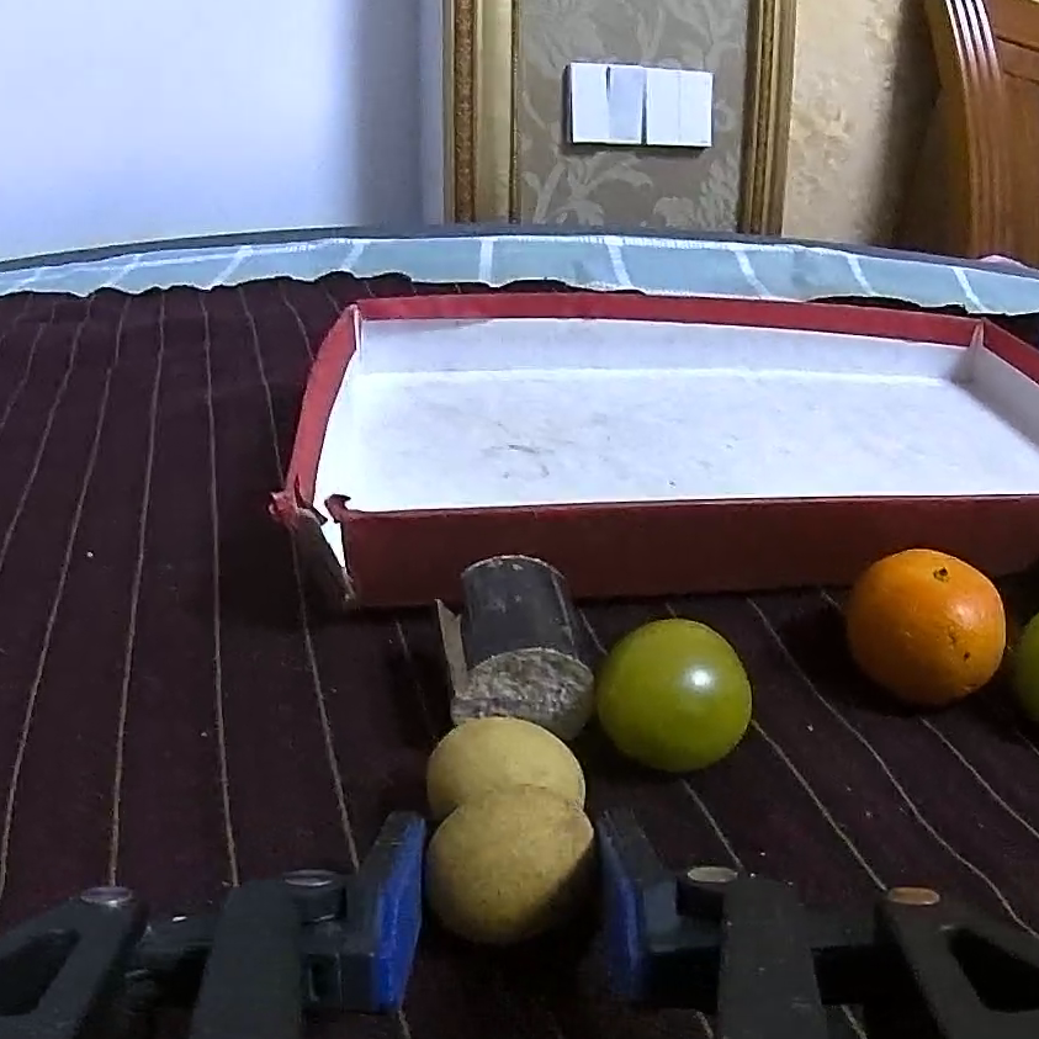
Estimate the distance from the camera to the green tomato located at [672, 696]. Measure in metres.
approximately 0.191 meters

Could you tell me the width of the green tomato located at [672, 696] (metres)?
approximately 0.033 meters

